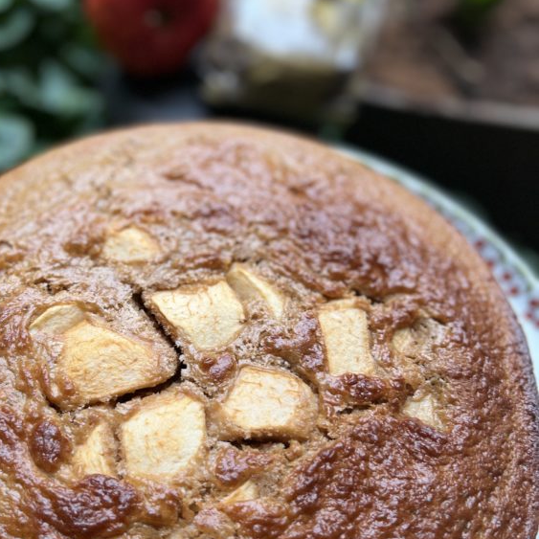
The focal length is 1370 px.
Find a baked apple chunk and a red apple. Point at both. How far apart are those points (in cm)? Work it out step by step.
Baked apple chunk: pixel (101, 356), depth: about 46.8 cm
Red apple: pixel (150, 0), depth: about 66.9 cm
Offset across the image: about 16.7 cm
Depth offset = 66.9 - 46.8 = 20.1 cm
Distance = sqrt(offset across the image^2 + depth offset^2) = sqrt(16.7^2 + 20.1^2) = 26.1 cm
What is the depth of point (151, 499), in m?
0.452
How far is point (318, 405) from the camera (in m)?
0.468
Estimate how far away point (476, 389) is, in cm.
48.1
